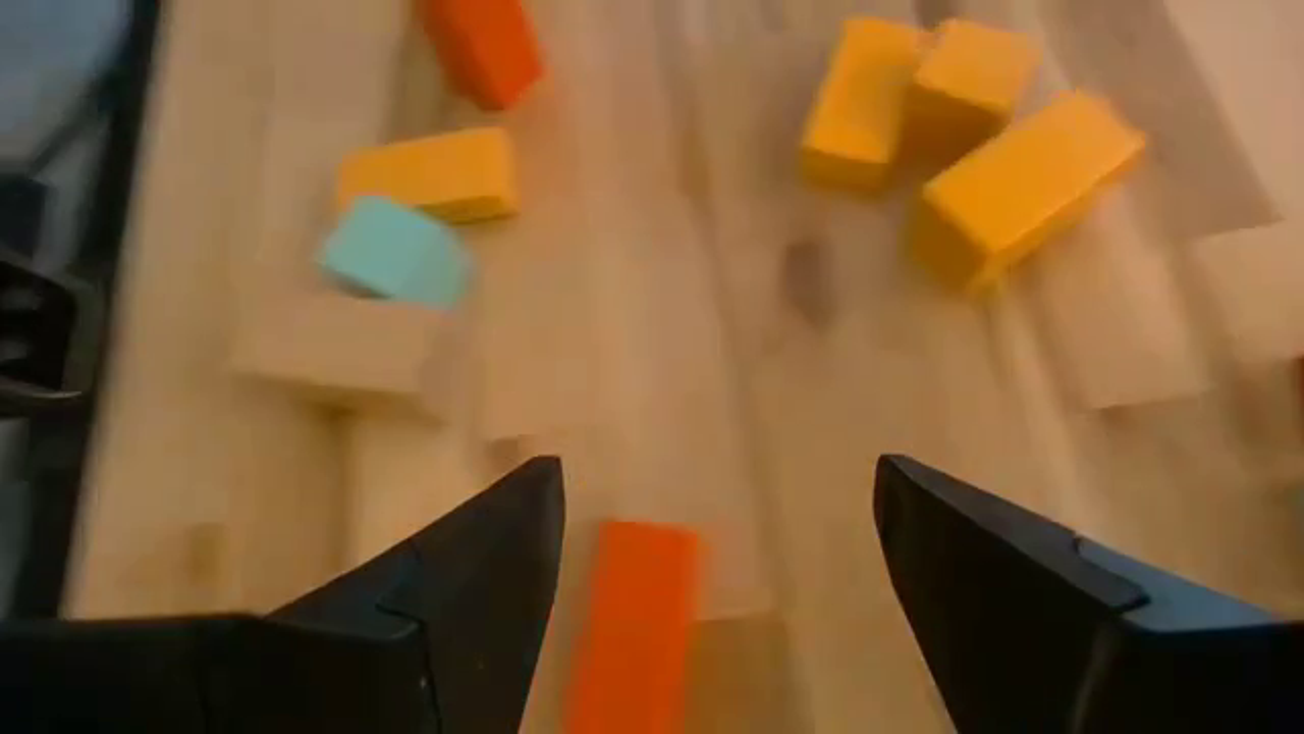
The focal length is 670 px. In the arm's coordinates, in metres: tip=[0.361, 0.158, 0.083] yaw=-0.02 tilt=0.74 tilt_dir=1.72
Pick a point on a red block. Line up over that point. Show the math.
Red block: pixel (634, 610)
Spot straight below the gripper: (751, 544)
Offset right in the picture ≈ -0.032 m
Offset up in the picture ≈ -0.019 m
Picture right, in the arm's axes = (cos(yaw), sin(yaw)) = (cos(-0.02), sin(-0.02)) = (1.000, -0.020)
Picture up, in the arm's axes = (-sin(yaw), cos(yaw)) = (0.020, 1.000)
Move = offset right × picture right + offset up × picture up = -0.032 × (1.000, -0.020) + (-0.019) × (0.020, 1.000) = (-0.032, -0.018) m
Goal = tip + move = (0.361, 0.158) + (-0.032, -0.018) = (0.329, 0.140) m
Distance to move = √((-0.032)² + (-0.018)²) = 0.037 m
Lined up before moving (within 0.02 m)? 0.037 ≥ 0.02, so no
